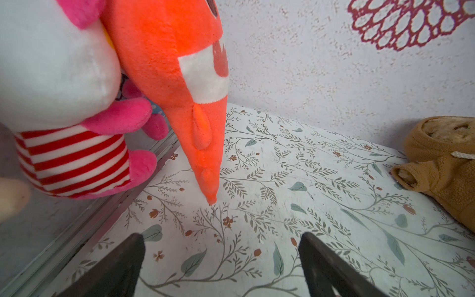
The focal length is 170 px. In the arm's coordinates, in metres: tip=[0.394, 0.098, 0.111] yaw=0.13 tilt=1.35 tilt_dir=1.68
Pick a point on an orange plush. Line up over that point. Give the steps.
Orange plush: pixel (164, 63)
Going straight down, the gripper lands at: (217, 290)
Offset right in the image ≈ -0.045 m
Offset up in the image ≈ 0.077 m
Image right, in the arm's axes = (cos(yaw), sin(yaw)) = (cos(0.13), sin(0.13)) = (0.992, 0.130)
Image up, in the arm's axes = (-sin(yaw), cos(yaw)) = (-0.130, 0.992)
Move = offset right × image right + offset up × image up = -0.045 × (0.992, 0.130) + 0.077 × (-0.130, 0.992) = (-0.055, 0.071) m
Target = tip + move = (0.394, 0.098) + (-0.055, 0.071) = (0.339, 0.169) m
Length of the move = √((-0.055)² + 0.071²) = 0.090 m
Lined up to begin with (within 0.02 m)? 0.090 ≥ 0.02, so no
